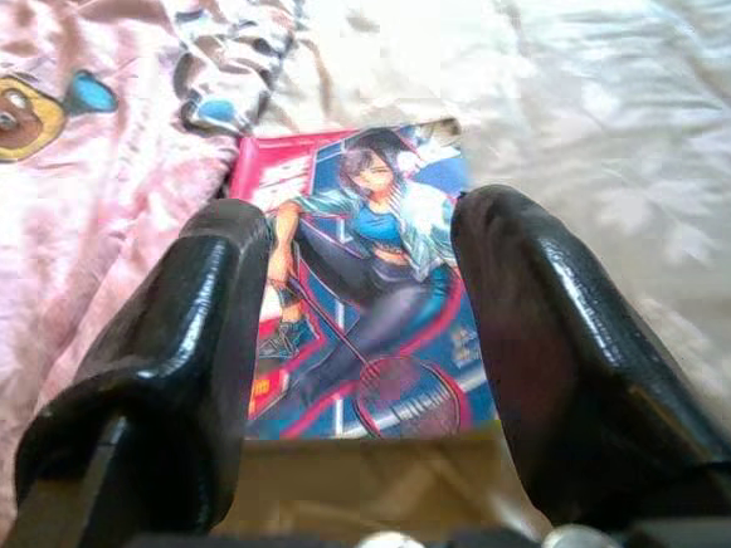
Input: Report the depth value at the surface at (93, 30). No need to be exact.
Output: I'd say 38 cm.
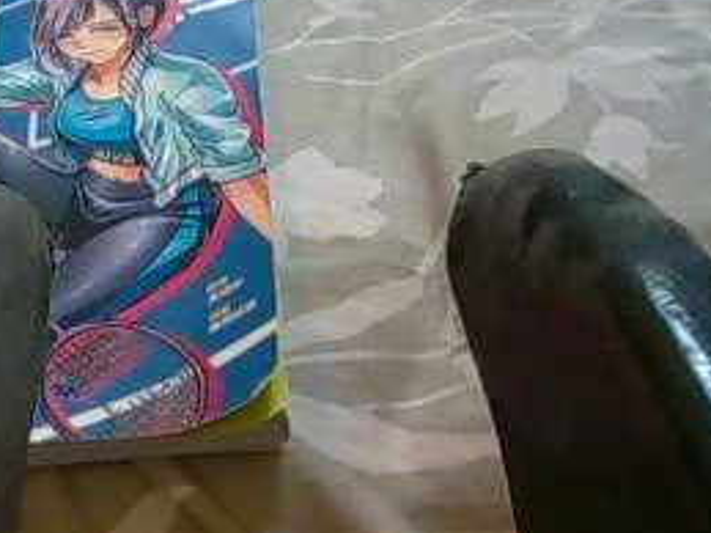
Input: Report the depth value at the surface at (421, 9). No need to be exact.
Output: I'd say 42 cm.
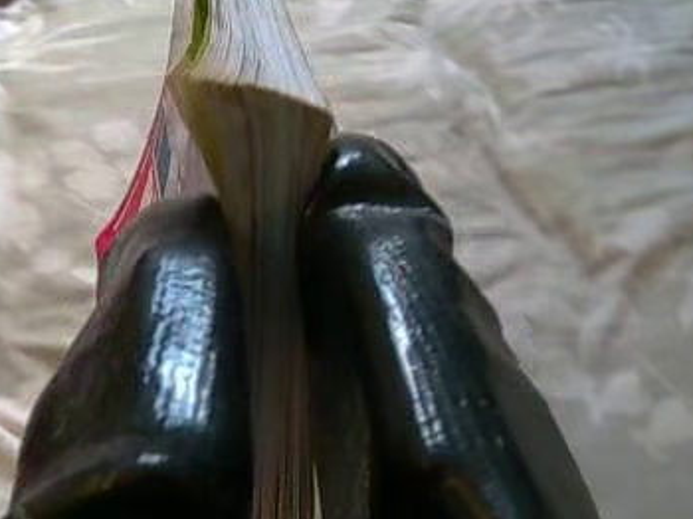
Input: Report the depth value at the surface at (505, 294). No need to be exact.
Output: I'd say 38 cm.
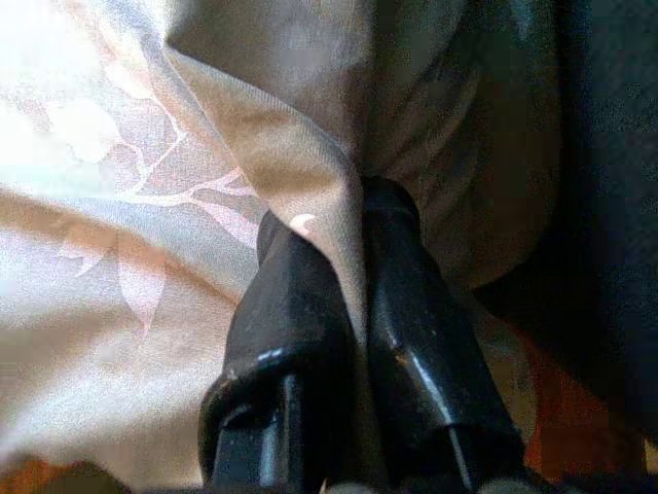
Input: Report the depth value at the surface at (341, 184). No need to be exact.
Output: I'd say 6 cm.
